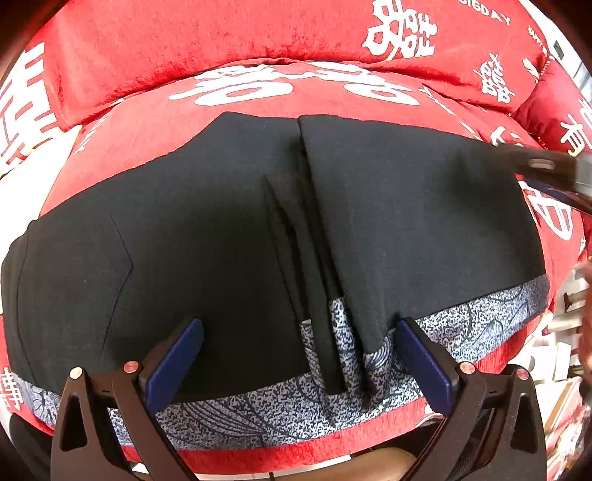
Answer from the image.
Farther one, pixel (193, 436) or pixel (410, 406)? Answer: Pixel (410, 406)
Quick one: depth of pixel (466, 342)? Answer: 10.1cm
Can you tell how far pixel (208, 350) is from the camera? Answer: 9.8cm
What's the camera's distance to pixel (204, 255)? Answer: 11.4cm
